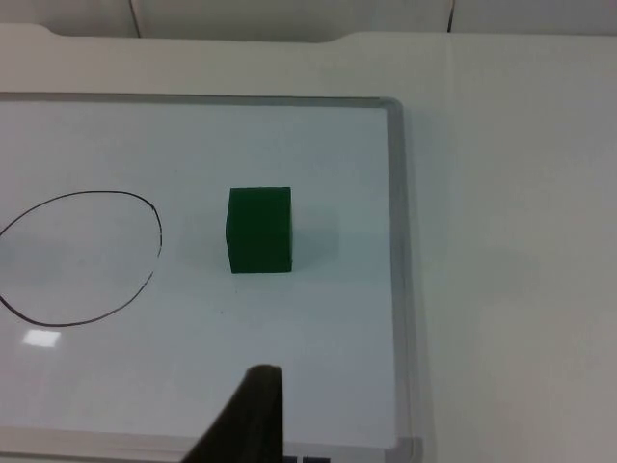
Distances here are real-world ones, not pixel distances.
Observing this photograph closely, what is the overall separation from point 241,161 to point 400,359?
0.254m

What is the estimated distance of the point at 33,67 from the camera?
0.695 metres

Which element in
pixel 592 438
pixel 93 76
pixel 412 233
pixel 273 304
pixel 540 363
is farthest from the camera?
pixel 93 76

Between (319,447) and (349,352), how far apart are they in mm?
72

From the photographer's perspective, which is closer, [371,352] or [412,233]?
[371,352]

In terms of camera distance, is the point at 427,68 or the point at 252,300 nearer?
the point at 252,300

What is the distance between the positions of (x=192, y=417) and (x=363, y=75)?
1.398 ft

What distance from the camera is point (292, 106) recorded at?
61.6 centimetres

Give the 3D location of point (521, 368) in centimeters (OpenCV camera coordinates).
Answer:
(14.8, 8.4, 41.0)

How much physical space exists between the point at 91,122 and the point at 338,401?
1.316 ft

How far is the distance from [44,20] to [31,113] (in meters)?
0.206

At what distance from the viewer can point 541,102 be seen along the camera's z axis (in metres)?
0.610

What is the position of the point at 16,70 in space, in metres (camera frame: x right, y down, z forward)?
(-0.339, -0.207, 0.691)

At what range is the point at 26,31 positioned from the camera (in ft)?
2.470

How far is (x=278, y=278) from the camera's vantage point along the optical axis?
1.532 feet

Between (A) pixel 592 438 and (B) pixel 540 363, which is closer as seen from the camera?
(A) pixel 592 438

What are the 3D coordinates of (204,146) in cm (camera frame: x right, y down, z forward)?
(-10.1, -10.1, 58.0)

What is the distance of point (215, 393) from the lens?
404 mm

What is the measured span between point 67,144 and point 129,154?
6.9cm

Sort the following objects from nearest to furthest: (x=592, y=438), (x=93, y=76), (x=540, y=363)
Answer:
(x=592, y=438) < (x=540, y=363) < (x=93, y=76)

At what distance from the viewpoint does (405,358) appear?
0.416 m

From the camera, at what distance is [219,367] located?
0.416 meters

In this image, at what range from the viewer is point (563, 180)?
532 mm
